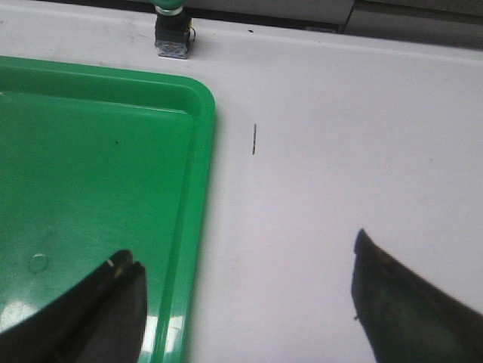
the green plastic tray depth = 0.355 m
